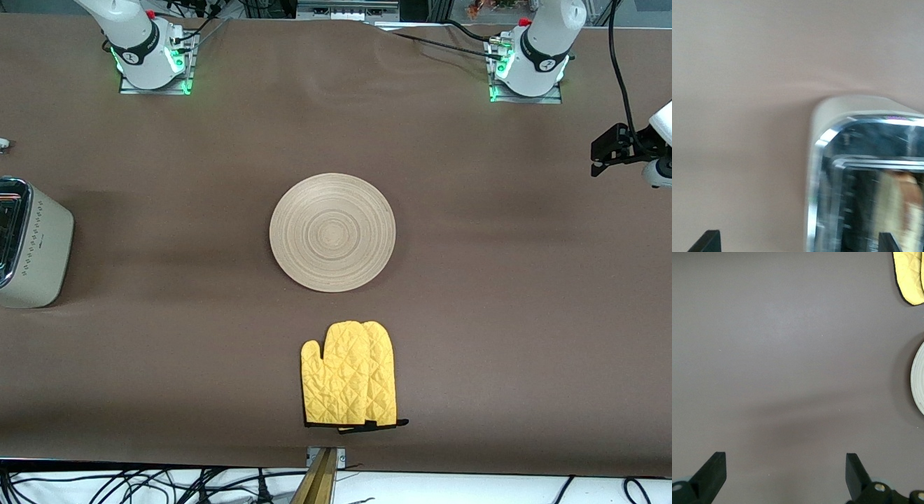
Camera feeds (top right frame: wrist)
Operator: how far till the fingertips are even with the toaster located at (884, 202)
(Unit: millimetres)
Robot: approximately 115 mm
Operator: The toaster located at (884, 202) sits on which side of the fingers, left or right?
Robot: right
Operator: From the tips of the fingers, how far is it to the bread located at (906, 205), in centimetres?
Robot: approximately 14.4 cm
